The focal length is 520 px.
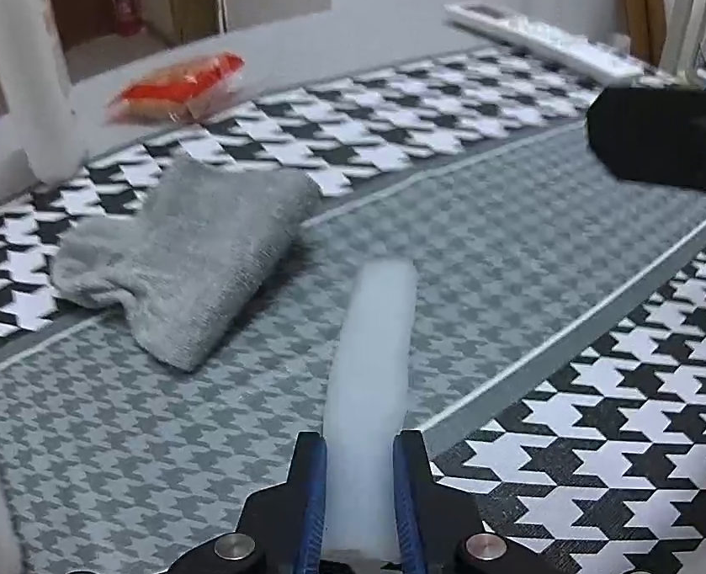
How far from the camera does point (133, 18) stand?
114.53 inches

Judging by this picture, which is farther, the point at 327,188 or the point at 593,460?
the point at 327,188

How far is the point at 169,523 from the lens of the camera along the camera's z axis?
12.7 centimetres

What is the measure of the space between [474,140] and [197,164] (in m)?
0.153

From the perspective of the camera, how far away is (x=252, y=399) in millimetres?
157

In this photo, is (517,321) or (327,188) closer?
(517,321)

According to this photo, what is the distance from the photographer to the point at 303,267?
20.0cm

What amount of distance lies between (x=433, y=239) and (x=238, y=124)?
5.79 inches

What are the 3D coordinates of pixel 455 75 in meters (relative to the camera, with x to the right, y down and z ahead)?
(0.072, -0.150, 0.339)

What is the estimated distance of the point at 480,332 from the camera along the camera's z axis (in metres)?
0.175

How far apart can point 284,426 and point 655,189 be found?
8.93 inches

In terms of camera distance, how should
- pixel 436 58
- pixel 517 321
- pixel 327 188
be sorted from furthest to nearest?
pixel 436 58
pixel 327 188
pixel 517 321

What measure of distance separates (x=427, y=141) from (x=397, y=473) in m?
0.202

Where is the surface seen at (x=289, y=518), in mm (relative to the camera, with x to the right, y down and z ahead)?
(-11, 41, 84)

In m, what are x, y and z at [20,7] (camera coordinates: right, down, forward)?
(-0.160, -0.137, 0.185)

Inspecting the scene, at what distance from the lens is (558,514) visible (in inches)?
5.01

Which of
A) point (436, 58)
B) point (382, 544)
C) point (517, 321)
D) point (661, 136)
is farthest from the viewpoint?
point (436, 58)

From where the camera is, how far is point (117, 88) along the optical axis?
0.345 meters

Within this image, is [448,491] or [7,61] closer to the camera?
[448,491]

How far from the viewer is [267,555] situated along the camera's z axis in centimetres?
7.5

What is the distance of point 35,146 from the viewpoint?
0.232m

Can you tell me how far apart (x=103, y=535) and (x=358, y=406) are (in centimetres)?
8.3

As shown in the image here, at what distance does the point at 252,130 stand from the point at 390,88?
9.8 centimetres
